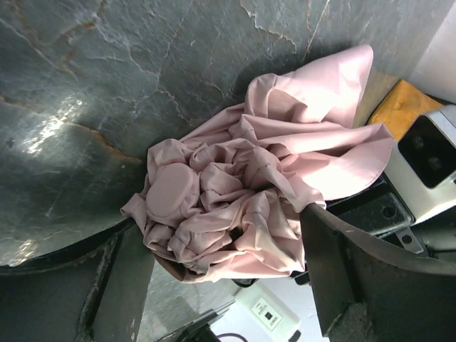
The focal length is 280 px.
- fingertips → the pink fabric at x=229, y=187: 3.3 cm.
